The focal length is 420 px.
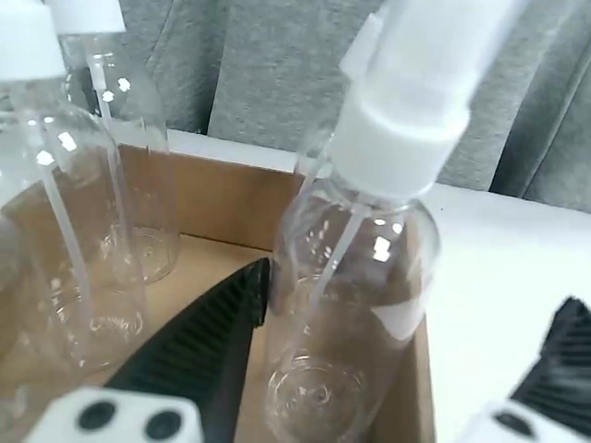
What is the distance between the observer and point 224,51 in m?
0.271

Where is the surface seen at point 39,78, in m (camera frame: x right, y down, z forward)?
(-0.068, -0.037, 0.106)

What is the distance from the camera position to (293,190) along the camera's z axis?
183 mm

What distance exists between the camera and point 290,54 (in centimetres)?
25.6

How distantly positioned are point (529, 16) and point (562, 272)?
0.443ft

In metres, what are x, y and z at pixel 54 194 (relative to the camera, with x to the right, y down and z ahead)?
(-0.070, -0.008, 0.117)

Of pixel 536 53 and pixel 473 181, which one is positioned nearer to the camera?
pixel 536 53

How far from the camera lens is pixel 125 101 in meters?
0.152

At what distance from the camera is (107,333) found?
164 mm

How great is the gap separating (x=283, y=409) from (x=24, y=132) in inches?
4.43

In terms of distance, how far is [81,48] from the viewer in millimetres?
139

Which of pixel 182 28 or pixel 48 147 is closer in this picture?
pixel 48 147

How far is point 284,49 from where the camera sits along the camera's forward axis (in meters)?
0.255

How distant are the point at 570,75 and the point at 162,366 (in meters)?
0.261

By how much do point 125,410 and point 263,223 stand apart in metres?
0.131

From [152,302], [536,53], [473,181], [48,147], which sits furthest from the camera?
[473,181]

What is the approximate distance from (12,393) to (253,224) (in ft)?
0.367

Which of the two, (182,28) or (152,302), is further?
(182,28)

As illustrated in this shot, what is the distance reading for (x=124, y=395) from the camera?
7.5cm

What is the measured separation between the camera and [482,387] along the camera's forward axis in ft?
0.550

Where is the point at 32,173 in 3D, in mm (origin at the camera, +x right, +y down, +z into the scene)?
(-72, -13, 111)

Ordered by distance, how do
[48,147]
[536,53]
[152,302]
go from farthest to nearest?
[536,53]
[152,302]
[48,147]

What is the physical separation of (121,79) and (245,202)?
7.0cm
